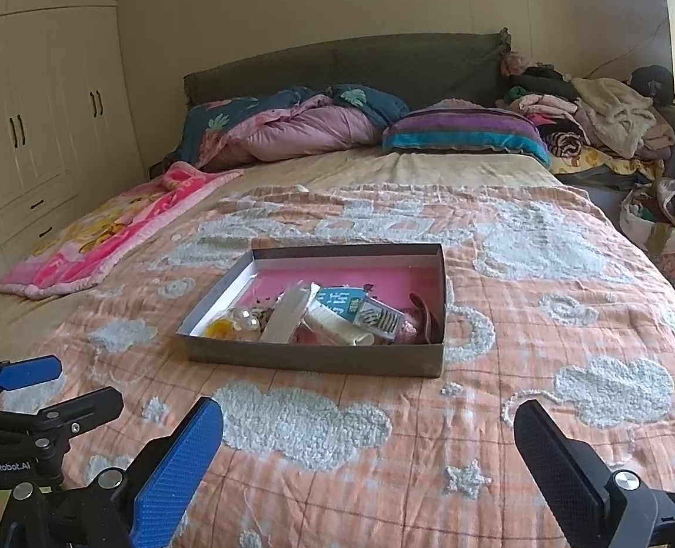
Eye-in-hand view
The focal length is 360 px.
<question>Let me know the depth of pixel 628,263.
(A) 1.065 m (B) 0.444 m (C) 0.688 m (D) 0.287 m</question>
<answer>(B) 0.444 m</answer>
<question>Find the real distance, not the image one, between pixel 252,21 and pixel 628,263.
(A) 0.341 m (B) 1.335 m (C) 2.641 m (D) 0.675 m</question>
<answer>(C) 2.641 m</answer>
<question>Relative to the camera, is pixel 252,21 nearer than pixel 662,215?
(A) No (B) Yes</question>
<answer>(A) No</answer>
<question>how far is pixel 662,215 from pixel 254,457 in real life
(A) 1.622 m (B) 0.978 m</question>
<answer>(A) 1.622 m</answer>
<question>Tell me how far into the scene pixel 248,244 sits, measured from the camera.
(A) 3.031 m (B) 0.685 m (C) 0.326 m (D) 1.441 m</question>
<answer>(B) 0.685 m</answer>
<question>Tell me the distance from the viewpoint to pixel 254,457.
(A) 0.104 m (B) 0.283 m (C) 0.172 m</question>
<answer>(B) 0.283 m</answer>
